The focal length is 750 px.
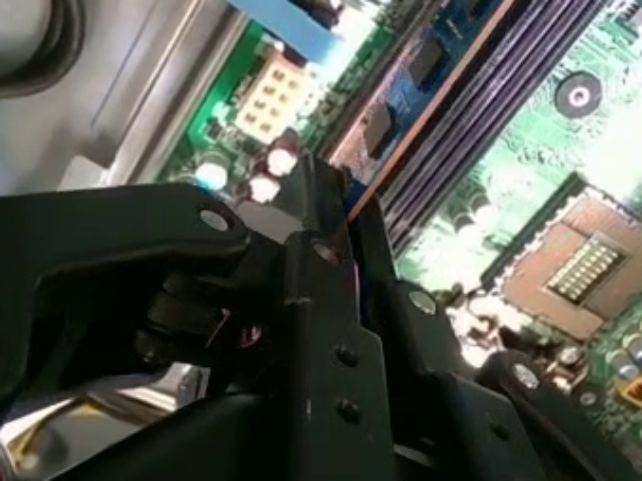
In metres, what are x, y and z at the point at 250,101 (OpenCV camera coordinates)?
(-0.017, -0.033, 0.179)

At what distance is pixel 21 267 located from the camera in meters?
0.079

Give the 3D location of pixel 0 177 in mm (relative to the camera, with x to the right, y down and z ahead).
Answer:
(-93, -18, 214)

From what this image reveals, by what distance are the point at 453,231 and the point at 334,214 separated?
0.271 feet

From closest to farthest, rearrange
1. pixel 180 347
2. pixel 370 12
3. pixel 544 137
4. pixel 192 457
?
pixel 192 457
pixel 180 347
pixel 370 12
pixel 544 137

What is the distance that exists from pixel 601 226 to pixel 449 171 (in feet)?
0.162

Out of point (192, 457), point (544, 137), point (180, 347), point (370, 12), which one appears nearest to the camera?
point (192, 457)

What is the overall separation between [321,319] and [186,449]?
0.029 m

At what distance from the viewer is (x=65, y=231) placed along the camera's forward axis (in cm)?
8.8

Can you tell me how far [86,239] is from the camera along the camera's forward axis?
0.089 metres

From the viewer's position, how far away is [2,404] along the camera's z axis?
0.216 feet

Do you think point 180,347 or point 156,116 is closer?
point 180,347

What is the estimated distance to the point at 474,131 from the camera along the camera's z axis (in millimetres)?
191

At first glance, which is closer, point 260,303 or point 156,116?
point 260,303

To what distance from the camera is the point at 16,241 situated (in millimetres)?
82

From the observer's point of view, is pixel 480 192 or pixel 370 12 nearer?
pixel 370 12

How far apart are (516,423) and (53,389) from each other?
0.193 ft

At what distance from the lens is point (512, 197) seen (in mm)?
209

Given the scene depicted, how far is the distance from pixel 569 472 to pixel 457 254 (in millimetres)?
119

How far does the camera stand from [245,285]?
0.111 meters

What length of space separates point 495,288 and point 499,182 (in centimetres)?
3.3

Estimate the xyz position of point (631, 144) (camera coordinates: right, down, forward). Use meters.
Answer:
(0.083, -0.026, 0.201)

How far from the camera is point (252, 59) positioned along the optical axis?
0.607ft
